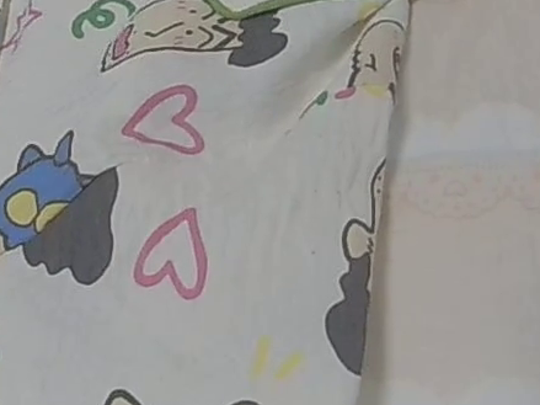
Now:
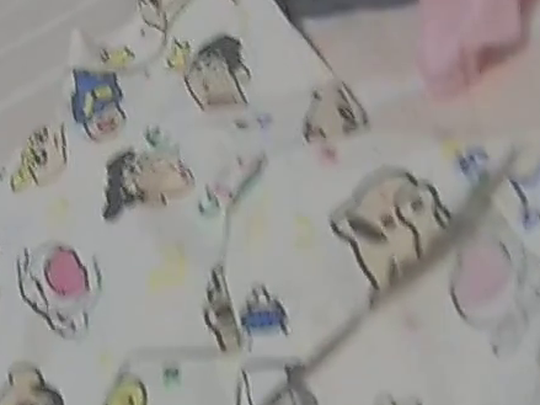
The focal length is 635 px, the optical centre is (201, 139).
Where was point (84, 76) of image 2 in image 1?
out of view
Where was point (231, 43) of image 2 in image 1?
out of view
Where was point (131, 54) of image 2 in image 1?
out of view
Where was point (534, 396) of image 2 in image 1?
out of view
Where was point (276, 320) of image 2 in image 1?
out of view
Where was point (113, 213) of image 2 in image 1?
out of view
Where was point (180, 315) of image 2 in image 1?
out of view
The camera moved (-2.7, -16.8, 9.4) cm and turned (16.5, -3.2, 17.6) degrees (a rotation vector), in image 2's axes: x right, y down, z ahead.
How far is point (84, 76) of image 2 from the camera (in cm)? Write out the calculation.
Match in image 1: out of view, so can't triangulate
Depth by eye ≈ 39.3 cm
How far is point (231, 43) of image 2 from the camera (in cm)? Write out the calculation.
Match in image 1: out of view, so can't triangulate
Depth by eye ≈ 35.3 cm
